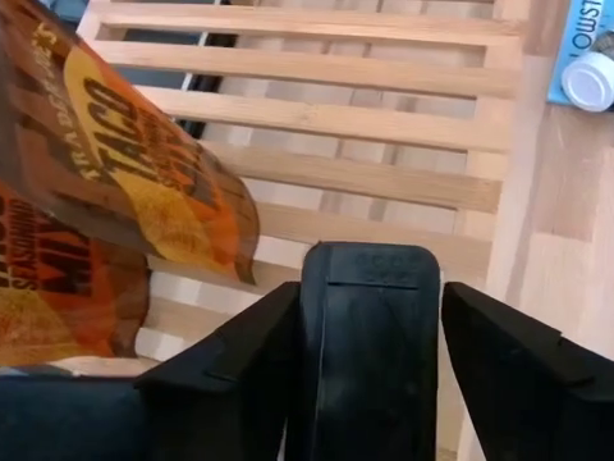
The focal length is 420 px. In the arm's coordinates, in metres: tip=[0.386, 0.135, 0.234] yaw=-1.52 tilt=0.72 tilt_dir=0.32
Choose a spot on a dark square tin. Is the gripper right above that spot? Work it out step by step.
Dark square tin: at (371, 352)
Spot straight below the gripper: (368, 307)
Gap right in the image ≈ 0.004 m
Gap up in the image ≈ -0.013 m
Image right, in the arm's axes = (cos(yaw), sin(yaw)) = (cos(-1.52), sin(-1.52)) = (0.051, -0.999)
Image up, in the arm's axes = (-sin(yaw), cos(yaw)) = (0.999, 0.051)
Move = gap right × image right + gap up × image up = 0.004 × (0.051, -0.999) + (-0.013) × (0.999, 0.051) = (-0.013, -0.005) m
Goal = tip + move = (0.386, 0.135) + (-0.013, -0.005) = (0.373, 0.130) m
Length of the move = √((-0.013)² + (-0.005)²) = 0.014 m
Lined up (within 0.02 m)? 0.014 < 0.02, so yes
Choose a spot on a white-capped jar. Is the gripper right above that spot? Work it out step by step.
White-capped jar: at (601, 69)
Spot straight below the gripper: (368, 307)
Gap right in the image ≈ 0.153 m
Gap up in the image ≈ 0.194 m
Image right, in the arm's axes = (cos(yaw), sin(yaw)) = (cos(-1.52), sin(-1.52)) = (0.051, -0.999)
Image up, in the arm's axes = (-sin(yaw), cos(yaw)) = (0.999, 0.051)
Move = gap right × image right + gap up × image up = 0.153 × (0.051, -0.999) + 0.194 × (0.999, 0.051) = (0.202, -0.143) m
Goal = tip + move = (0.386, 0.135) + (0.202, -0.143) = (0.588, -0.008) m
Length of the move = √(0.202² + (-0.143)²) = 0.247 m
Lined up (within 0.02 m)? 0.247 ≥ 0.02, so no
